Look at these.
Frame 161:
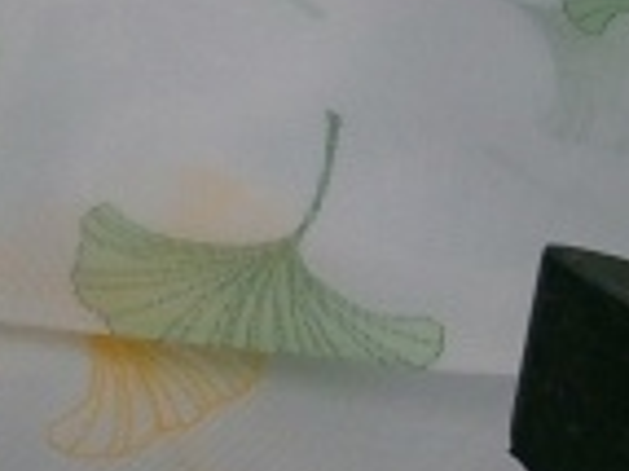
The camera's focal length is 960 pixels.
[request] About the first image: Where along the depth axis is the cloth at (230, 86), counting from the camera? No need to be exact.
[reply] Around 0.17 metres.
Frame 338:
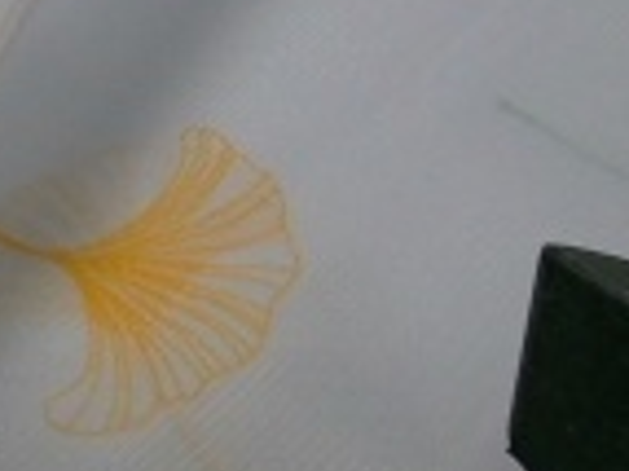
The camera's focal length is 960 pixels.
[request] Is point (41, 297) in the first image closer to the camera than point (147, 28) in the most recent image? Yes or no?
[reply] Yes.
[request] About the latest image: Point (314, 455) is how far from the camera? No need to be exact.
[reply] Around 0.13 metres.
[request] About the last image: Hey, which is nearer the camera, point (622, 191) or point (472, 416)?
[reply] Point (472, 416).
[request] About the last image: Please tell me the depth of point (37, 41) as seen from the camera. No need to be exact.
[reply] Around 0.16 metres.
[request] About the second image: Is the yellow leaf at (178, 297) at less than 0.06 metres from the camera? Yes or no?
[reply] No.
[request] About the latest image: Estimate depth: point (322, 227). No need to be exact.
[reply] Around 0.15 metres.
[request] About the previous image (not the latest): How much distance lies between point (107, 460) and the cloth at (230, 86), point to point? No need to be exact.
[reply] Around 0.07 metres.
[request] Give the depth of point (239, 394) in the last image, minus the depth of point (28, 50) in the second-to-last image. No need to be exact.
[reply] -0.04 metres.
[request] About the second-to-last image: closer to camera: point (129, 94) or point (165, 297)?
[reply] Point (165, 297).
